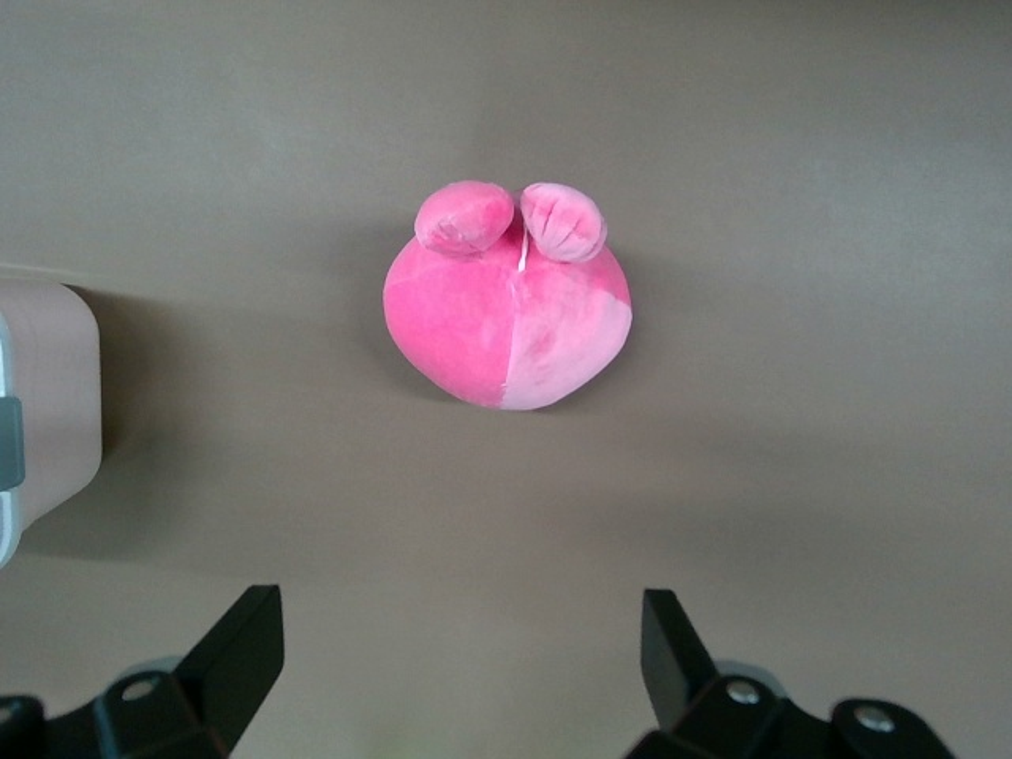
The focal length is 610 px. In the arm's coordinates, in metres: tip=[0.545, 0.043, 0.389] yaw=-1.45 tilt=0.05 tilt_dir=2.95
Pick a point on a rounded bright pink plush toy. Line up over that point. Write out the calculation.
Rounded bright pink plush toy: pixel (508, 307)
Where the gripper would land: (497, 400)
Gap right in the image ≈ 0.009 m
Gap up in the image ≈ 0.068 m
Image right, in the arm's axes = (cos(yaw), sin(yaw)) = (cos(-1.45), sin(-1.45)) = (0.121, -0.993)
Image up, in the arm's axes = (-sin(yaw), cos(yaw)) = (0.993, 0.121)
Move = gap right × image right + gap up × image up = 0.009 × (0.121, -0.993) + 0.068 × (0.993, 0.121) = (0.069, -0.001) m
Goal = tip + move = (0.545, 0.043) + (0.069, -0.001) = (0.614, 0.042) m
Distance to move = √(0.069² + (-0.001)²) = 0.069 m
Already lined up (within 0.02 m)? 0.069 ≥ 0.02, so no
